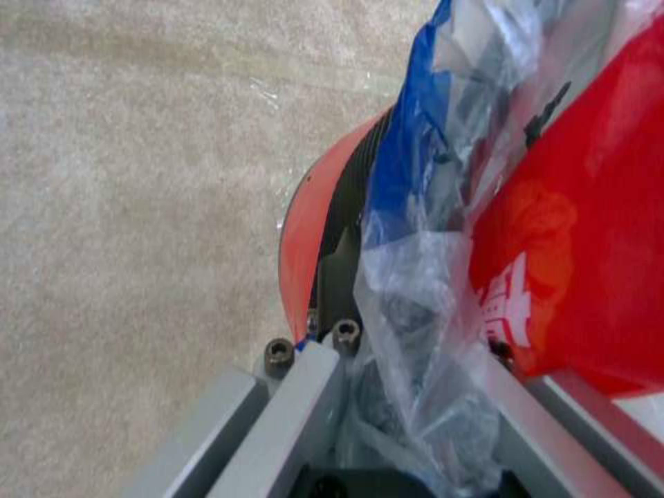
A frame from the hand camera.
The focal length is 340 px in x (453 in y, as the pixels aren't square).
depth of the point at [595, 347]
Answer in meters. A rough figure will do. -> roughly 0.08 m
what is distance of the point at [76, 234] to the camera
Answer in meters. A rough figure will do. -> roughly 0.44 m
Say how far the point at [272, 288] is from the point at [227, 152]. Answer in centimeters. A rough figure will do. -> roughly 19 cm
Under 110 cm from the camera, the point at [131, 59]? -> yes
